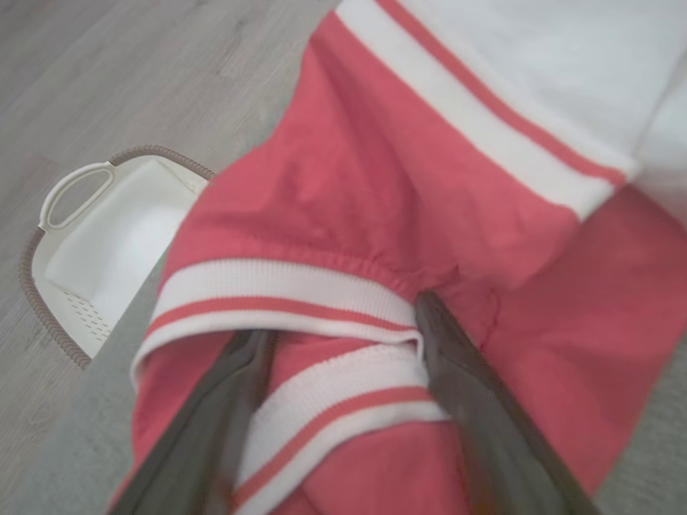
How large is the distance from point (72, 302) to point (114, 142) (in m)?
0.421

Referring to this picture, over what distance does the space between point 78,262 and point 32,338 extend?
0.698 feet

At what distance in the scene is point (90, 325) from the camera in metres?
0.406

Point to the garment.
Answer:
(354, 178)

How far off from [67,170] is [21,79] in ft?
1.338

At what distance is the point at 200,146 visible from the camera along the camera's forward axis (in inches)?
26.38

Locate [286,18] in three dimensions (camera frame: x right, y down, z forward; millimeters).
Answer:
(-126, -530, 784)

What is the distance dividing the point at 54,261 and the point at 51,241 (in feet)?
0.085

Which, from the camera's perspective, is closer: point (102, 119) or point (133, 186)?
point (133, 186)

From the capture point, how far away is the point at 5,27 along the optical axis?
3.232ft

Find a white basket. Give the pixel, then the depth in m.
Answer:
(96, 242), 0.476 m

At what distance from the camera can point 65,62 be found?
0.851m

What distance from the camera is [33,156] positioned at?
731 mm

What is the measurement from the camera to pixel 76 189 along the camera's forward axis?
459 mm

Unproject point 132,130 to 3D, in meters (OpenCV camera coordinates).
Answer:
(-0.430, -0.259, 0.715)

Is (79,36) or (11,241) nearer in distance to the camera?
(11,241)

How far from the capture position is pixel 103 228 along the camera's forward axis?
1.577 ft

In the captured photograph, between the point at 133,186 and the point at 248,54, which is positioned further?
the point at 248,54

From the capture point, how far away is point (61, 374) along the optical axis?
0.512 metres
